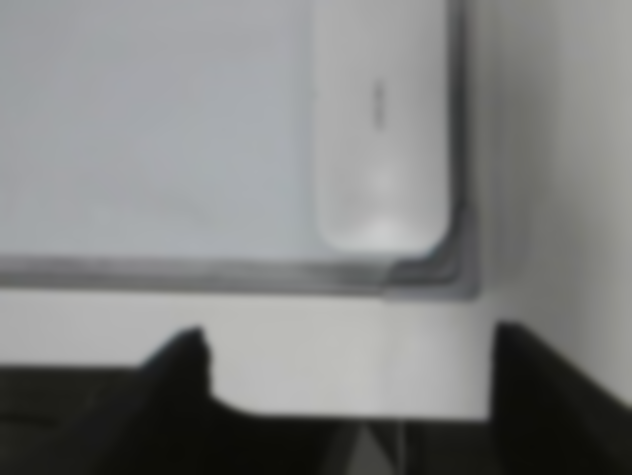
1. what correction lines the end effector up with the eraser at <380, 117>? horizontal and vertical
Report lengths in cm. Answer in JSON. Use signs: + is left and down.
{"left_cm": -2.0, "down_cm": -1.4}
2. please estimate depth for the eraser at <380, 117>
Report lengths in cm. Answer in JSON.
{"value_cm": 28.4}
